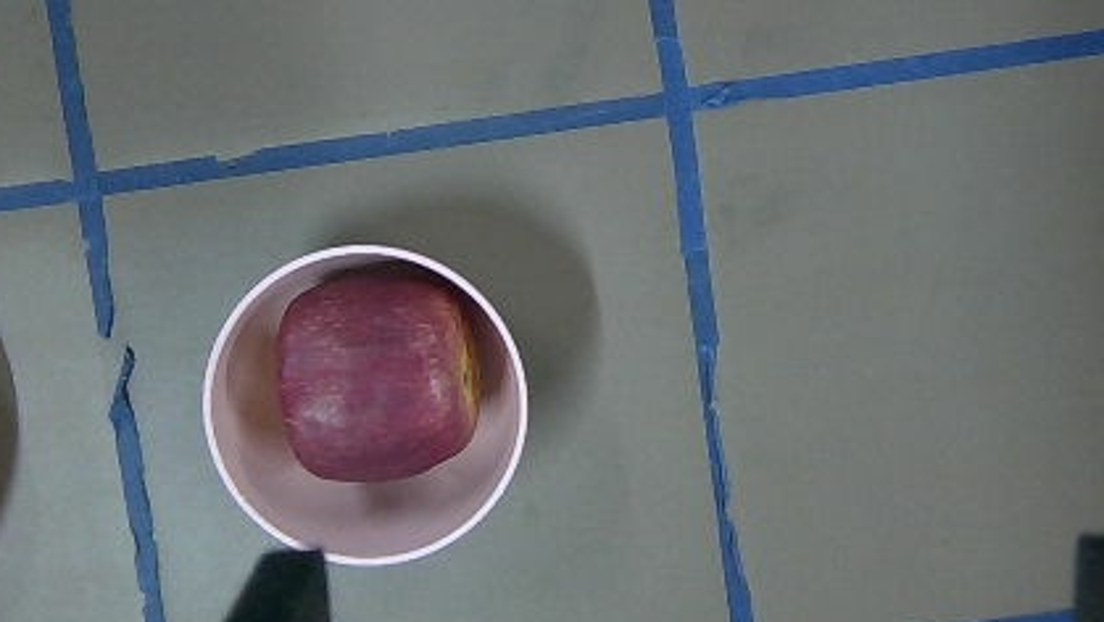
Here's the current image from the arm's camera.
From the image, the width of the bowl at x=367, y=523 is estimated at 12.5 centimetres.
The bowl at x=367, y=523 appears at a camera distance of 48.6 centimetres.
